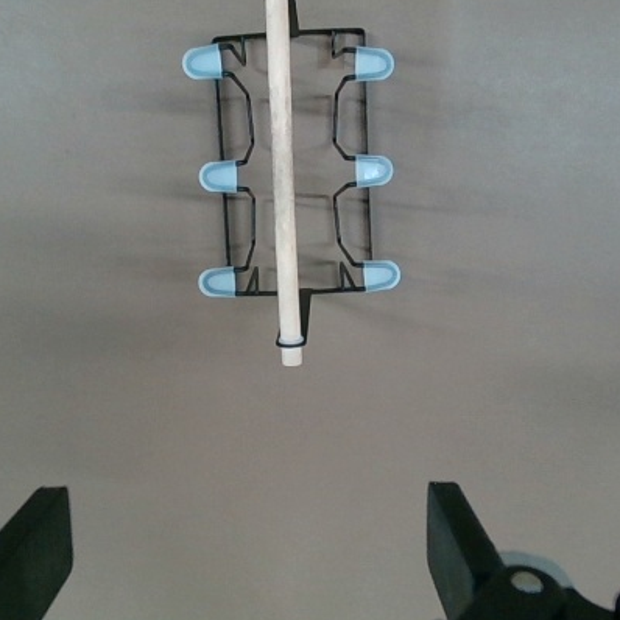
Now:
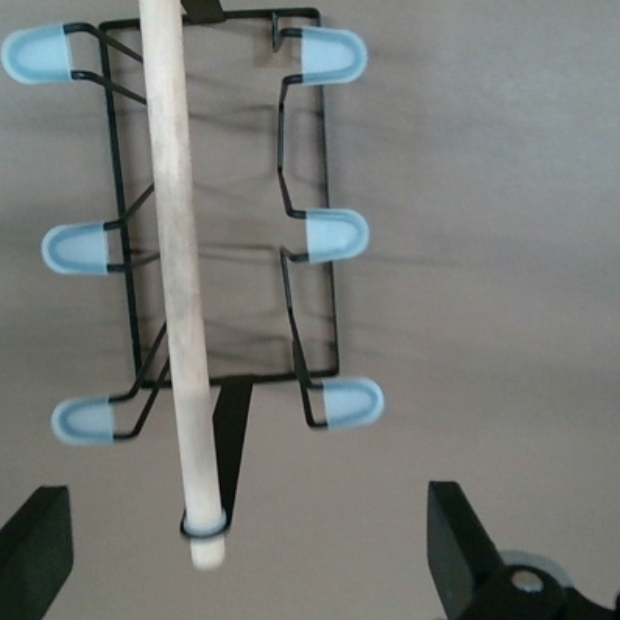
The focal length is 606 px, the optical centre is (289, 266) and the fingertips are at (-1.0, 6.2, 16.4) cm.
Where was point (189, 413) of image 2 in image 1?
[286, 282]
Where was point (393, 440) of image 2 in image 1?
[407, 337]
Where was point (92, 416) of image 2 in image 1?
[223, 280]
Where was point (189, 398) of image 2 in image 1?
[287, 276]
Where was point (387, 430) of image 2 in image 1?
[403, 329]
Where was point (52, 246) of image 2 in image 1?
[204, 175]
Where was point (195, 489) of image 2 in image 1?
[288, 311]
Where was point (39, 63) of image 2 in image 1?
[204, 67]
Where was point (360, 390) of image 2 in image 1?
[386, 268]
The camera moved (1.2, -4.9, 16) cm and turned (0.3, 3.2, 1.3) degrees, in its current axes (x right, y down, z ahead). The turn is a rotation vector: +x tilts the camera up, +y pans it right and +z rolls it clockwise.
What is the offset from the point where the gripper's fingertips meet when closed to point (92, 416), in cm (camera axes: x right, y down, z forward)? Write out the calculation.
In image 1: (223, 280)
Lens distortion: small
Corrected for the turn = (223, 280) rotated by (-0.3, -3.2, -1.3) degrees = (189, 285)
Parallax in y = 285 − 416 = -131 px
Pixels from centre = 285 − 266 = 19 px
Depth = (focal length × move down − pixels from centre × move ahead) / parallax = (606 × (-4.9) − 19 × 16) / (-131) = (-2969.4 − 304) / (-131) = -3273.4 / (-131) = 25.0 cm
Right of the camera = (x − centre x) × depth / focal length = (92 − 289) × 25.0 / 606 = -8.1 cm
Down from the camera = (y − centre y) × depth / focal length = (416 − 266) × 25.0 / 606 = 6.2 cm
From the fingertips = (right, down, depth) − fingertips = (-8.1, 6.2, 25.0) − (-1.0, 6.2, 16.4) = (-7.1, 0.0, 8.6) cm
Would closing now pinch that exact spot? no
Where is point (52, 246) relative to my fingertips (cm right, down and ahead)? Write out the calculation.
In image 1: (204, 175)
Lens distortion: small
Corrected for the turn = (204, 175) rotated by (-0.3, -3.2, -1.3) degrees = (167, 180)
Parallax in x = 167 − 52 = 115 px
Pixels from centre = 167 − 289 = -122 px
Depth = (focal length × move right − pixels from centre × move ahead) / parallax = (606 × 1.2 − (-122) × 16) / 115 = (727.2 − (-1952)) / 115 = 2679.2 / 115 = 23.3 cm
Right of the camera = (x − centre x) × depth / focal length = (52 − 289) × 23.3 / 606 = -9.1 cm
Down from the camera = (y − centre y) × depth / focal length = (246 − 266) × 23.3 / 606 = -0.8 cm
From the fingertips = (right, down, depth) − fingertips = (-9.1, -0.8, 23.3) − (-1.0, 6.2, 16.4) = (-8.1, -7.0, 6.9) cm
Would closing now pinch that exact spot? no
